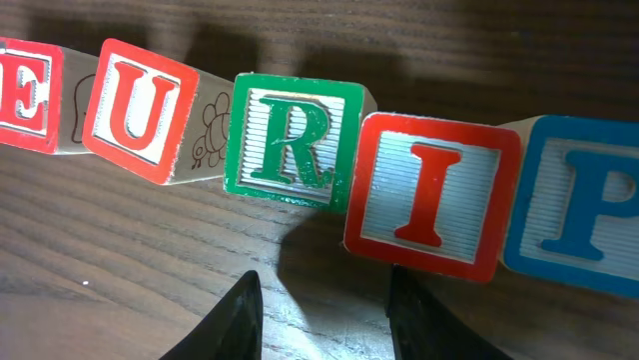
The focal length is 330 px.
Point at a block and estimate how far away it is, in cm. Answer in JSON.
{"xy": [437, 165], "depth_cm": 6.3}
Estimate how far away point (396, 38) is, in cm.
9.2
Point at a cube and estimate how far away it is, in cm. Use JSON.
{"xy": [156, 125], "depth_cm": 8.0}
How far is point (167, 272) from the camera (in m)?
0.12
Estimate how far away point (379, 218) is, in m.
0.07
